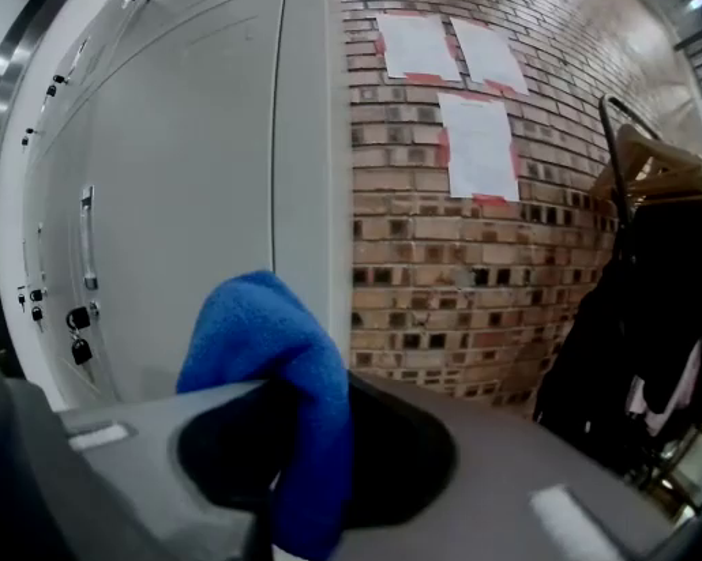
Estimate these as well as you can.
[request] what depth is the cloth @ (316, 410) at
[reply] 7.9 cm.
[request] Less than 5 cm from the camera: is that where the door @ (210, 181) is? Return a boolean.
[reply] False
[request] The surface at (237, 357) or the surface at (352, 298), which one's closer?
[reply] The surface at (237, 357).
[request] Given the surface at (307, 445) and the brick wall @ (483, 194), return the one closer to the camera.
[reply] The surface at (307, 445).
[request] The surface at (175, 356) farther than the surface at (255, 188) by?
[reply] 2.5 cm.
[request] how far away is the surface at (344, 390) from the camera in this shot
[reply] 8.5 cm.
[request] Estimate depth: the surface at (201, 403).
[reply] 5.0 cm.
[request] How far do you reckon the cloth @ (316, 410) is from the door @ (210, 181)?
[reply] 13.2 cm.
